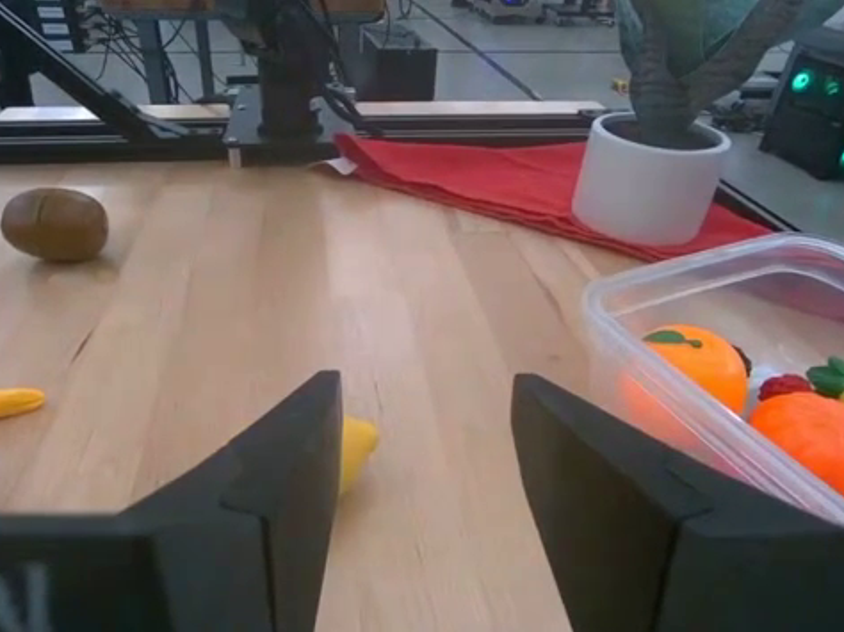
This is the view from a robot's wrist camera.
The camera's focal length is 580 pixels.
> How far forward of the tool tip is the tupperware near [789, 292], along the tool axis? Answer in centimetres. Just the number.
20.8
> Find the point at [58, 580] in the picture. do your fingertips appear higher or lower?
higher
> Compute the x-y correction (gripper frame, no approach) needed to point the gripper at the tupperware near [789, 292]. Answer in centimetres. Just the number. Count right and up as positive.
(22.3, -4.7)
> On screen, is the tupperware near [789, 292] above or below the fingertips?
above
